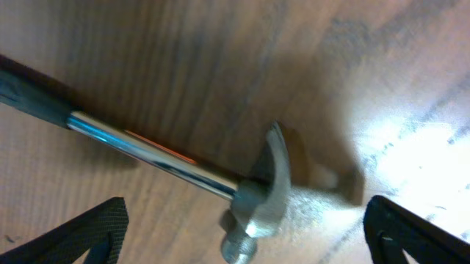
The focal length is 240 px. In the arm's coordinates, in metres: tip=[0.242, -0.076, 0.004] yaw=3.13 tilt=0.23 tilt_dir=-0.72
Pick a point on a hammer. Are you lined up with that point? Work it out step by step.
Hammer: pixel (257, 193)
Going straight down, the gripper lands at: (233, 212)
Gap right in the picture ≈ 0.009 m
Gap up in the picture ≈ 0.008 m
Picture right, in the arm's axes = (cos(yaw), sin(yaw)) = (cos(3.13), sin(3.13)) = (-1.000, 0.012)
Picture up, in the arm's axes = (-sin(yaw), cos(yaw)) = (-0.012, -1.000)
Move = gap right * picture right + gap up * picture up = 0.009 * (-1.000, 0.012) + 0.008 * (-0.012, -1.000) = (-0.009, -0.008) m
New position = tip + move = (0.242, -0.076) + (-0.009, -0.008) = (0.233, -0.084) m
Length of the move = sqrt((-0.009)^2 + (-0.008)^2) = 0.012 m
Lined up (within 0.02 m)? 0.012 < 0.02, so yes
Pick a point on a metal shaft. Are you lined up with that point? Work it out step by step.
Metal shaft: pixel (217, 182)
Going straight down, the gripper lands at: (233, 212)
Gap right in the picture ≈ -0.009 m
Gap up in the picture ≈ 0.010 m
Picture right, in the arm's axes = (cos(yaw), sin(yaw)) = (cos(3.13), sin(3.13)) = (-1.000, 0.012)
Picture up, in the arm's axes = (-sin(yaw), cos(yaw)) = (-0.012, -1.000)
Move = gap right * picture right + gap up * picture up = -0.009 * (-1.000, 0.012) + 0.010 * (-0.012, -1.000) = (0.009, -0.010) m
New position = tip + move = (0.242, -0.076) + (0.009, -0.010) = (0.251, -0.086) m
Length of the move = sqrt(0.009^2 + (-0.010)^2) = 0.013 m
Lined up (within 0.02 m)? 0.013 < 0.02, so yes
